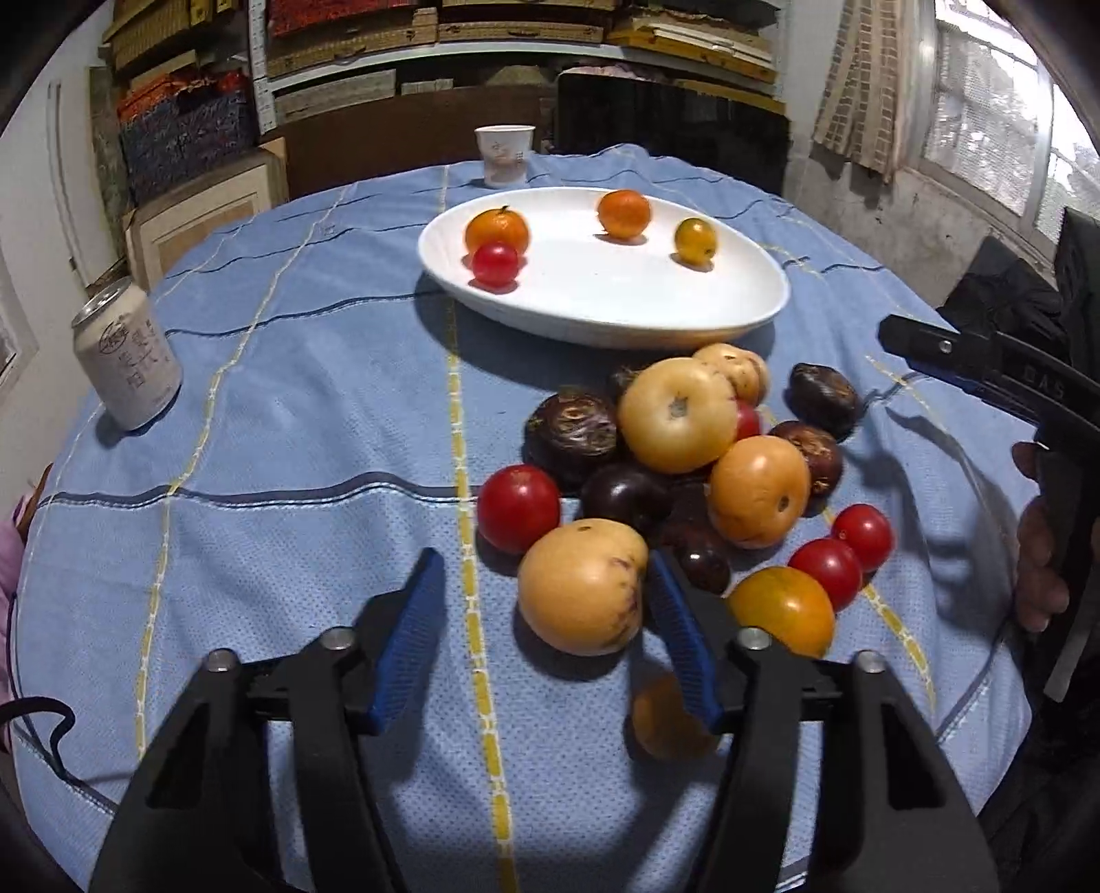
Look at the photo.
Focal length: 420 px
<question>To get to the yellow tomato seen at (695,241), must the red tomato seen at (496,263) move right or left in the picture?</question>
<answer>right</answer>
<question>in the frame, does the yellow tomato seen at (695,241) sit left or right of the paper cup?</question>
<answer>right</answer>
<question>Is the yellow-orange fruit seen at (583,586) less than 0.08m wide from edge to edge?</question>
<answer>yes</answer>
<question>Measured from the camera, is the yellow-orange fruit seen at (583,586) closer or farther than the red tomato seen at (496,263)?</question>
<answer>closer</answer>
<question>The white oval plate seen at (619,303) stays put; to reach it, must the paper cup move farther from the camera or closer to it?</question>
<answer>closer</answer>
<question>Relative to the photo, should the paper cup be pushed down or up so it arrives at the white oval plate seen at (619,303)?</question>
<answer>down</answer>
